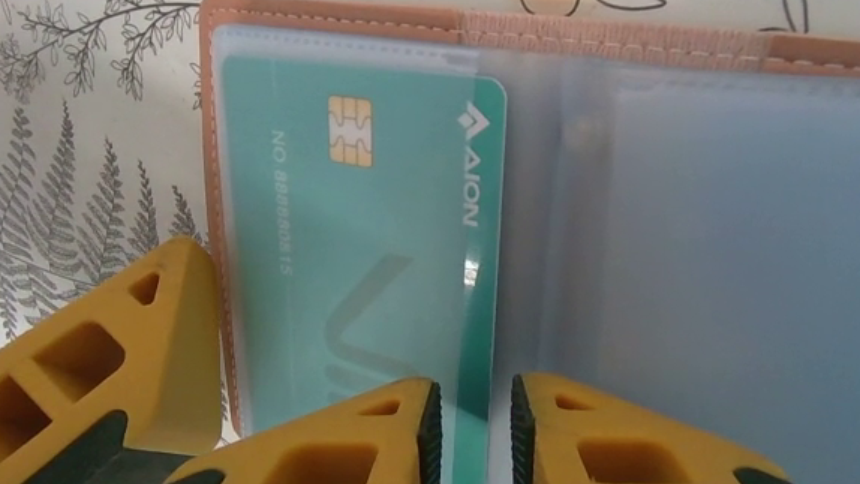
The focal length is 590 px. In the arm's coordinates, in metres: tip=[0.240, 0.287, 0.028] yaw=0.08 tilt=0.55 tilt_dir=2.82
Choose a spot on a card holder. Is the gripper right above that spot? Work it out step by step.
Card holder: at (727, 213)
Where the gripper would land: (490, 390)
Offset right in the picture ≈ 0.033 m
Offset up in the picture ≈ 0.033 m
Picture right, in the arm's axes = (cos(yaw), sin(yaw)) = (cos(0.08), sin(0.08)) = (0.997, 0.080)
Picture up, in the arm's axes = (-sin(yaw), cos(yaw)) = (-0.080, 0.997)
Move = offset right × picture right + offset up × picture up = 0.033 × (0.997, 0.080) + 0.033 × (-0.080, 0.997) = (0.030, 0.036) m
New position = tip + move = (0.240, 0.287) + (0.030, 0.036) = (0.270, 0.323) m
Length of the move = √(0.030² + 0.036²) = 0.047 m
Lined up (within 0.02 m)? 0.047 ≥ 0.02, so no
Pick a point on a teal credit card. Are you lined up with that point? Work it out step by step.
Teal credit card: at (363, 168)
Where the gripper would land: (490, 390)
Offset right in the picture ≈ -0.023 m
Offset up in the picture ≈ 0.035 m
Picture right, in the arm's axes = (cos(yaw), sin(yaw)) = (cos(0.08), sin(0.08)) = (0.997, 0.080)
Picture up, in the arm's axes = (-sin(yaw), cos(yaw)) = (-0.080, 0.997)
Move = offset right × picture right + offset up × picture up = -0.023 × (0.997, 0.080) + 0.035 × (-0.080, 0.997) = (-0.026, 0.033) m
New position = tip + move = (0.240, 0.287) + (-0.026, 0.033) = (0.214, 0.320) m
Length of the move = √((-0.026)² + 0.033²) = 0.042 m
Lined up (within 0.02 m)? 0.042 ≥ 0.02, so no
